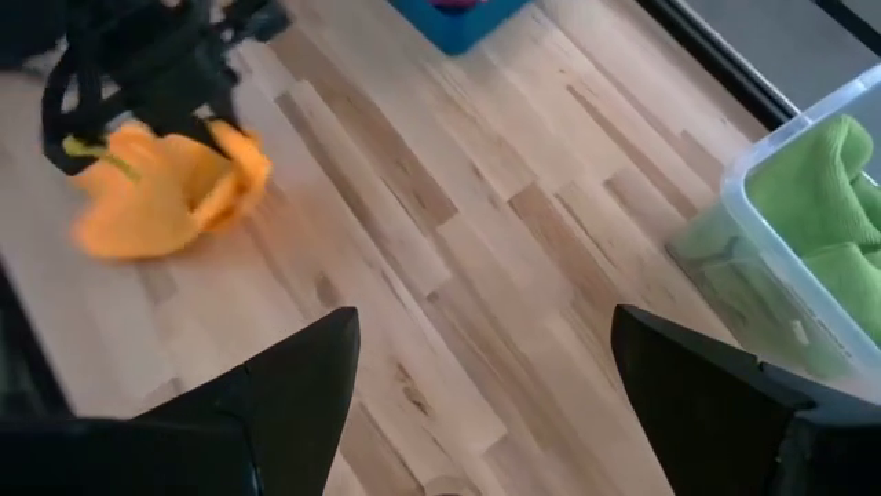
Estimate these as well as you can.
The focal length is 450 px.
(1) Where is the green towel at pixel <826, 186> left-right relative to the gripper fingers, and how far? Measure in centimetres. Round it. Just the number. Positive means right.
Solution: 27
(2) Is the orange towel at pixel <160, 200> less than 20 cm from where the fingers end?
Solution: no
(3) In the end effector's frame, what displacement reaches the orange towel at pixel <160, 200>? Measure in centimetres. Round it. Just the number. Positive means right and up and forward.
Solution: [-29, -5, 32]
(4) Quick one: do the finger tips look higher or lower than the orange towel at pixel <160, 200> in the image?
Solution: lower
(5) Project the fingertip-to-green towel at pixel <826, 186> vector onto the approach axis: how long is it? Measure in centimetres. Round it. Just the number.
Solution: 23
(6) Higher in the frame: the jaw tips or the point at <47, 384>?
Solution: the jaw tips
